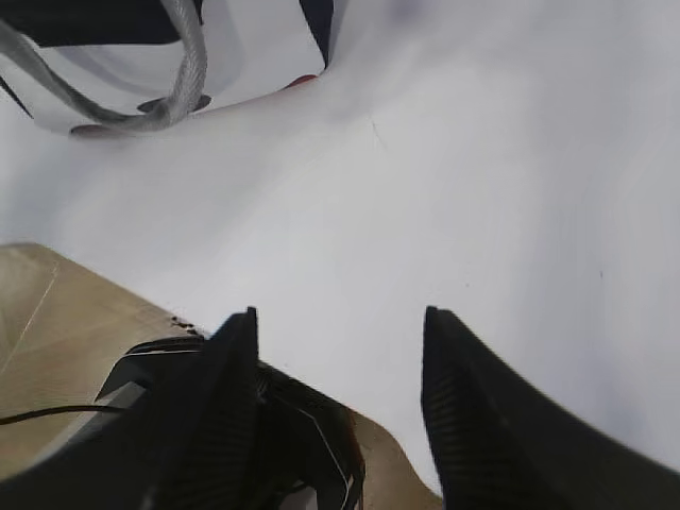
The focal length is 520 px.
1. What is the separation between the fingertips and the grey handle?
(a) 46 centimetres
(b) 25 centimetres
(c) 84 centimetres
b
2. Quick one: lateral offset from the jaws to the bag at <74, 55>?
(a) 15 centimetres to the right
(b) 15 centimetres to the left
b
3. Along the gripper's forward direction, how far do the fingertips have left to the bag at <74, 55>?
(a) 11 centimetres
(b) 22 centimetres
b
